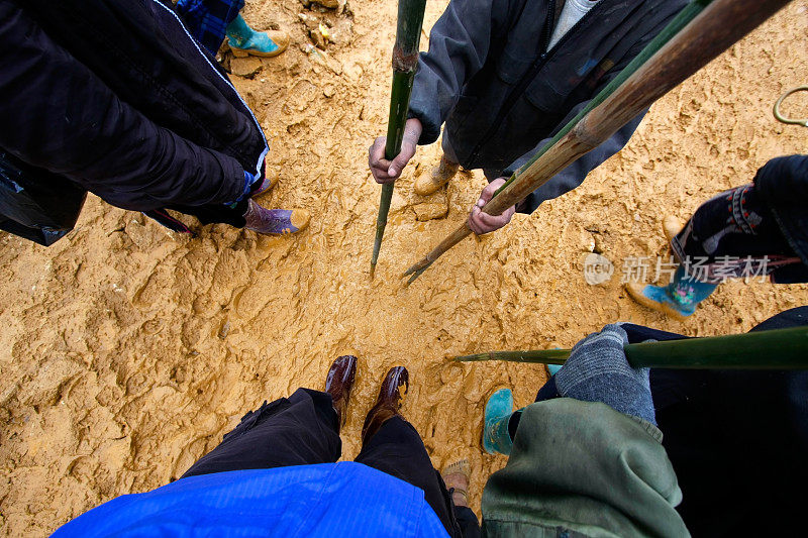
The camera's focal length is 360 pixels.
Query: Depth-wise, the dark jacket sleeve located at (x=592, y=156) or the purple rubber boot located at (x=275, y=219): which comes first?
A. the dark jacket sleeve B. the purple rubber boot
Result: A.
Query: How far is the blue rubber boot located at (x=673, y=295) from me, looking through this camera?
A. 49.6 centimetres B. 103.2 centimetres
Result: B.
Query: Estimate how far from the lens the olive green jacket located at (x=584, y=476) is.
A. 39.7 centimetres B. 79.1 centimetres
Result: A.
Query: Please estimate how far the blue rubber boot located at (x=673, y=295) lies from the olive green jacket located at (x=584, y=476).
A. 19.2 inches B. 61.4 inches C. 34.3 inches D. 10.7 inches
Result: C.
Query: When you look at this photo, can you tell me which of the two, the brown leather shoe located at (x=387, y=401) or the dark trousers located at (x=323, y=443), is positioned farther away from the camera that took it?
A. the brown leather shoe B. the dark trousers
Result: A.
